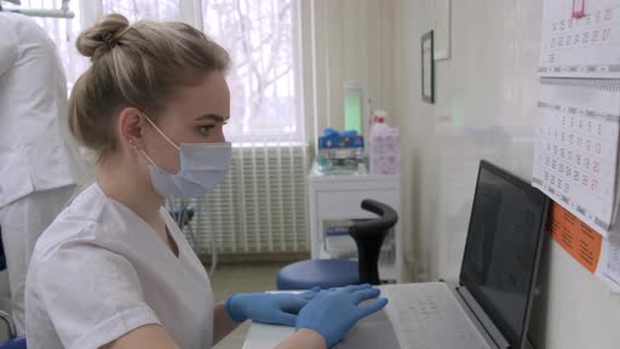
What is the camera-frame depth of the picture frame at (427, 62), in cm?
235.2
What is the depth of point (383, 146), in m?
2.588
